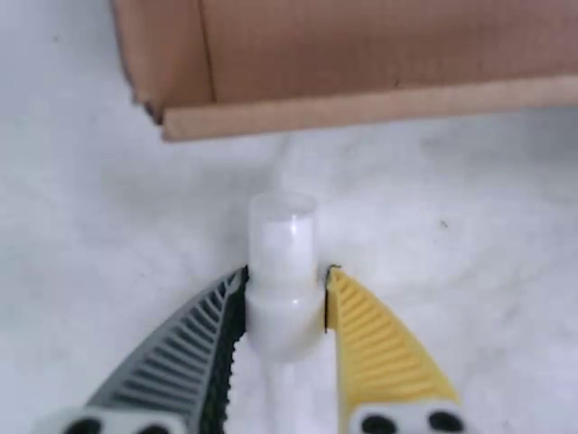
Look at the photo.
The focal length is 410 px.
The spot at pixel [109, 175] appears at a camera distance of 125mm.
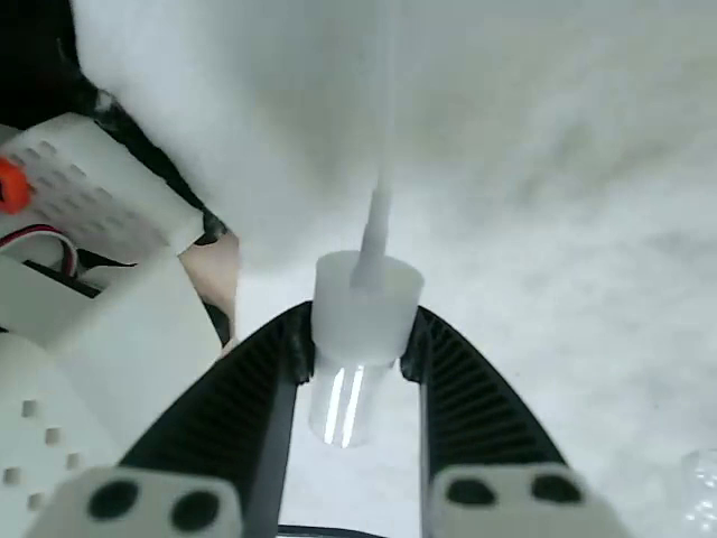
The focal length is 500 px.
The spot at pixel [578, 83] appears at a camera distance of 123mm.
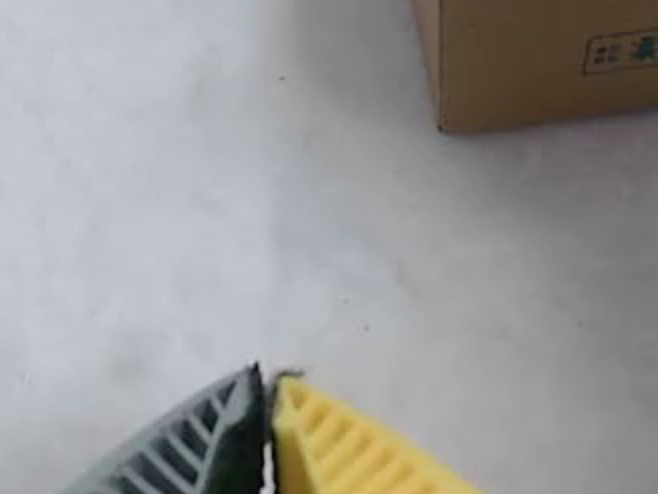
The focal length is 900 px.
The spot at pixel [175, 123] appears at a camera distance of 229mm.
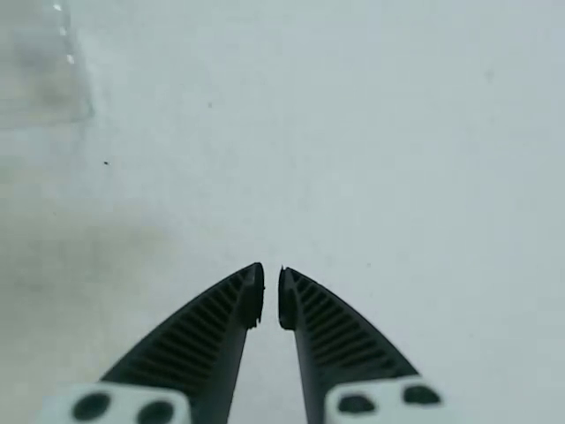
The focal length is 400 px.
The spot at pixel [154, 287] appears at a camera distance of 172mm.
